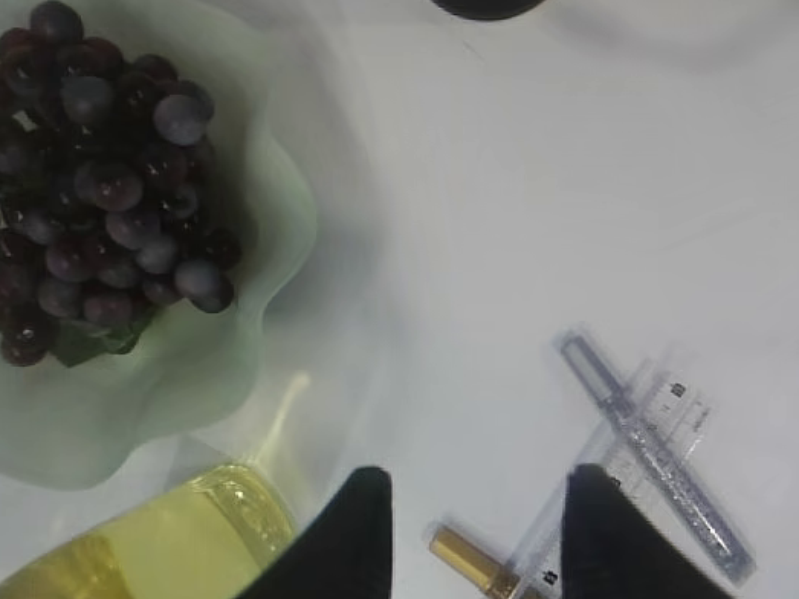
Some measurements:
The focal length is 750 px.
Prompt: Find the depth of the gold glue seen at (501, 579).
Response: Roughly 13.3 inches from the viewpoint.

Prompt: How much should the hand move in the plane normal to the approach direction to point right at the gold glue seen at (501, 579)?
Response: Slide 0.5 inches right and 6.1 inches down.

